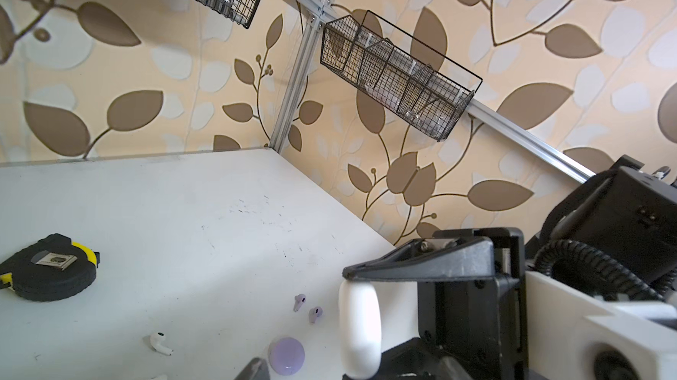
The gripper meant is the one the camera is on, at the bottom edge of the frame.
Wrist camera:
With respect to the gripper tips, the lateral displacement of the tape measure is 13 inches left.
To be level with the tape measure, the gripper must still advance 7 inches.
